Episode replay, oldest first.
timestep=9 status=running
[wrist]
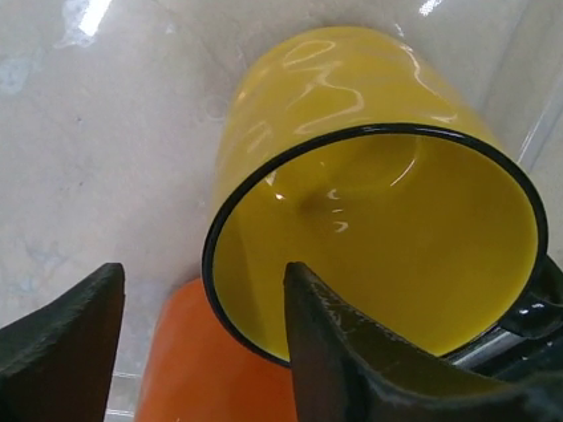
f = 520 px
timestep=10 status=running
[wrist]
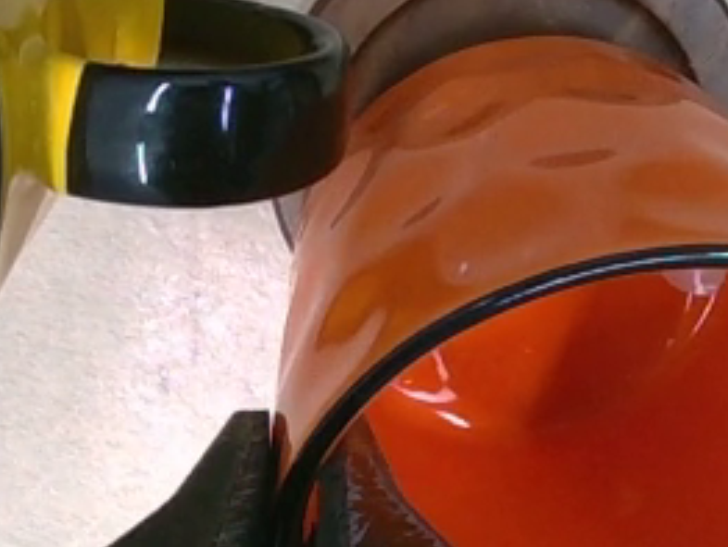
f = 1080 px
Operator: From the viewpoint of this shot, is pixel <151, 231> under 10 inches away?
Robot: Yes
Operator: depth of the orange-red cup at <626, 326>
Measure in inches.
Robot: 8 inches
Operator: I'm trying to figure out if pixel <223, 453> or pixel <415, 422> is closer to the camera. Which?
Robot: Pixel <223, 453>
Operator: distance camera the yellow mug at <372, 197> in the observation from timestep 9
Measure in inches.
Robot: 8 inches
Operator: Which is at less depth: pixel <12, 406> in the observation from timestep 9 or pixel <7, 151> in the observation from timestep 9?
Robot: Pixel <12, 406> in the observation from timestep 9
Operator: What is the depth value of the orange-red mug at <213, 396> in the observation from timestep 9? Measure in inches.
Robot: 7 inches
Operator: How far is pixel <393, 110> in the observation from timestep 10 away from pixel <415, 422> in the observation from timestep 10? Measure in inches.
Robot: 2 inches
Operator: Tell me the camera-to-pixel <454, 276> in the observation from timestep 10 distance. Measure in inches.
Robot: 5 inches
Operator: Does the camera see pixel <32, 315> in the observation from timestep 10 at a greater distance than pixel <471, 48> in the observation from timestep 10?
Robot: Yes
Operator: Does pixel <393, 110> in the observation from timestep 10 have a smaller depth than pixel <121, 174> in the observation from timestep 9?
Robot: Yes
